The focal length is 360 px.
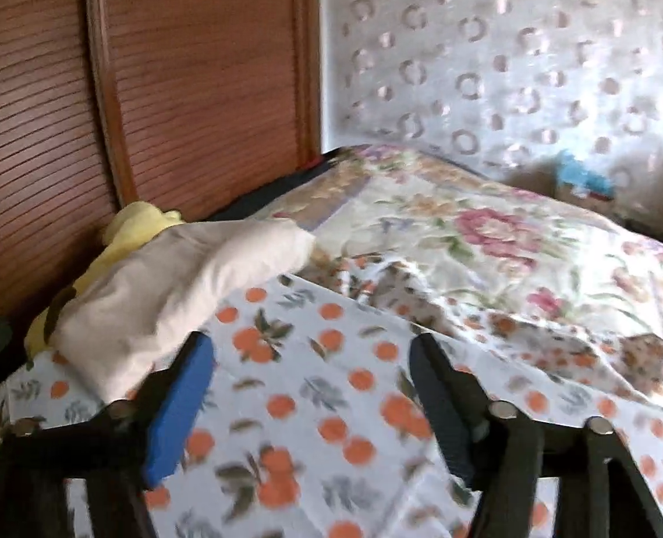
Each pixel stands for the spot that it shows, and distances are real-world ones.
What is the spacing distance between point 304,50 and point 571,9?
4.354ft

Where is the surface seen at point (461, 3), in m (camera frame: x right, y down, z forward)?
(0.675, -1.300, 1.340)

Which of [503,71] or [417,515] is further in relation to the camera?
[503,71]

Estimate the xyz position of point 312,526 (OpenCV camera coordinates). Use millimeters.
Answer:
(-9, 161, 181)

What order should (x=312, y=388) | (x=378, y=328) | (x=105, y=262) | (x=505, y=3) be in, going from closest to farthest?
(x=312, y=388), (x=378, y=328), (x=105, y=262), (x=505, y=3)

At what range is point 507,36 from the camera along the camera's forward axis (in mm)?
1327

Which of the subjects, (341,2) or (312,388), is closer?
(312,388)

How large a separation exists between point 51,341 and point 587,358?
0.76 m

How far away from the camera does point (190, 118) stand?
795 millimetres

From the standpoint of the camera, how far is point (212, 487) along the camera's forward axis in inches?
7.78

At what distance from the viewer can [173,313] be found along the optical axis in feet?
1.00

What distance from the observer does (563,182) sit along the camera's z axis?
4.693 ft

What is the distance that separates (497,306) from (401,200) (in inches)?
19.18

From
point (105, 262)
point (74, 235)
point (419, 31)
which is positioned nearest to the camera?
point (105, 262)

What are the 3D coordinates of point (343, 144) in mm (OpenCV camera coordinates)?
(79, -785, 2180)

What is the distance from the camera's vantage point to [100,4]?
0.46 metres

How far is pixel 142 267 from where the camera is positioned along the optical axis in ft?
1.15

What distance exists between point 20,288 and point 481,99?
6.590 ft

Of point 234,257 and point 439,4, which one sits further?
point 439,4

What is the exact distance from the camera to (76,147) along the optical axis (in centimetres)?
59.2

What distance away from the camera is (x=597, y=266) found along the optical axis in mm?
816

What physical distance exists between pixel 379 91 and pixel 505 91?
0.72m

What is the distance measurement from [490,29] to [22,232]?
1988mm
